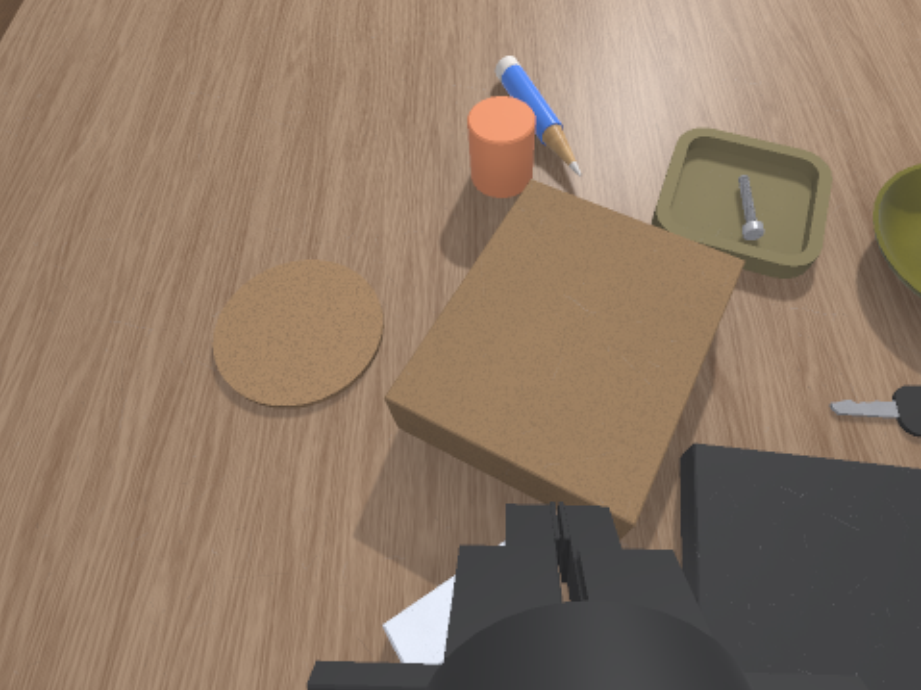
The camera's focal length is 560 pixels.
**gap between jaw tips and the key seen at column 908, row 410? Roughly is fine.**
Around 23 cm to the key seen at column 908, row 410.

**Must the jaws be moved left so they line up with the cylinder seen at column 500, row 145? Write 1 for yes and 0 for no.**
1

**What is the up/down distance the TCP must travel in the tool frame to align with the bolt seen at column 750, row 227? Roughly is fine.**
Jog 7 cm up.

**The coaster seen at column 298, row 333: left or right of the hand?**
Left for the coaster seen at column 298, row 333.

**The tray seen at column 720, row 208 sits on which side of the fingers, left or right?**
right

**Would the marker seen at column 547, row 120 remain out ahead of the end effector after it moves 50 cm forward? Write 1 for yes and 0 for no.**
0

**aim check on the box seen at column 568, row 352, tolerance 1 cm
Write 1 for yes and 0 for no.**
0

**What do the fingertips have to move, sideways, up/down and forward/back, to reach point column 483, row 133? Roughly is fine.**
3 cm left, 12 cm up and 20 cm forward in the gripper frame.

